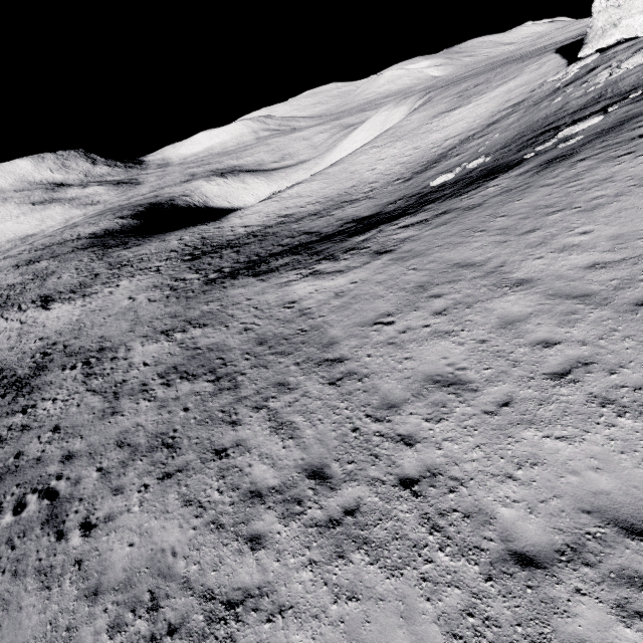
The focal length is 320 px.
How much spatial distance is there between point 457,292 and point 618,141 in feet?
36.4

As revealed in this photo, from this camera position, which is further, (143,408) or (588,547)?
(143,408)

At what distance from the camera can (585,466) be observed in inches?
223

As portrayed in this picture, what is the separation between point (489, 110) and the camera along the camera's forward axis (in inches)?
1540

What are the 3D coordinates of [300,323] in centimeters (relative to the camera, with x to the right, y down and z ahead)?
(-94, 7, 1473)

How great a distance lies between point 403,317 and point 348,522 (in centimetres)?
684

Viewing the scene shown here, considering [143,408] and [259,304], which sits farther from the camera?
[259,304]

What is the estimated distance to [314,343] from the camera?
12789mm

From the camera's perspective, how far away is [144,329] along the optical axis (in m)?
22.7

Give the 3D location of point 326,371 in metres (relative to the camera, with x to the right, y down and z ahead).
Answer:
(0.15, 1.70, 11.00)

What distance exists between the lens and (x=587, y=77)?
2819cm

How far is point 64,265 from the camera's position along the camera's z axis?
5344 cm

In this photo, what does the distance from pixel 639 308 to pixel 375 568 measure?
8.22 metres

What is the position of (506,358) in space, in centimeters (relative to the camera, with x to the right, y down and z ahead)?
(470, 93, 815)

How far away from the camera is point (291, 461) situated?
8.53 metres

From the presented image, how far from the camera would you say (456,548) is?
5586 millimetres

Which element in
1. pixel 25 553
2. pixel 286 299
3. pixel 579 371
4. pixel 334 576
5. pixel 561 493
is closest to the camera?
pixel 561 493

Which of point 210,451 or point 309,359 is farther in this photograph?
point 309,359

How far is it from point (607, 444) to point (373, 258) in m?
13.0

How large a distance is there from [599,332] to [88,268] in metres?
59.2

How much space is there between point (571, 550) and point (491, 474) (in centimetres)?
151

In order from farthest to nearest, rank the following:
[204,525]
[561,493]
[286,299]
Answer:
[286,299], [204,525], [561,493]

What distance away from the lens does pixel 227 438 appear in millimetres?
10289
